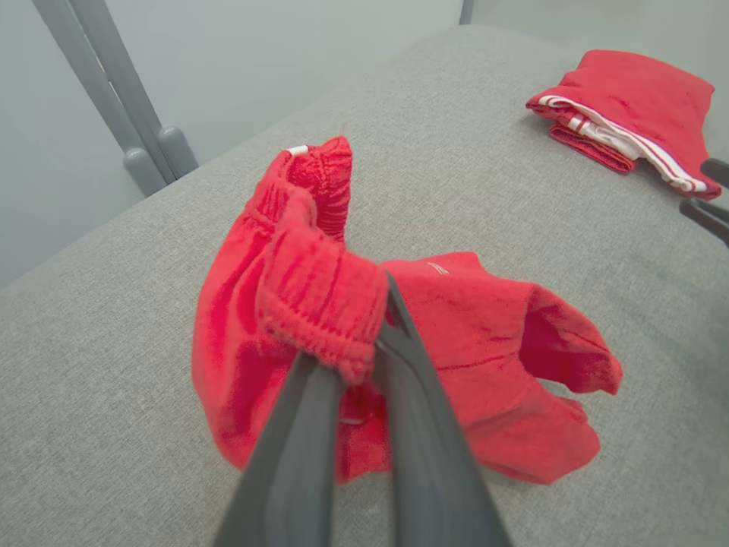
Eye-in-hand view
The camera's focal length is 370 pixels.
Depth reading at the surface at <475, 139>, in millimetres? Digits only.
354
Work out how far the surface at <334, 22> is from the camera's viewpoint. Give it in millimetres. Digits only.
696
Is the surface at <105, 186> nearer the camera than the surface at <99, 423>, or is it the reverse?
surface at <99, 423>
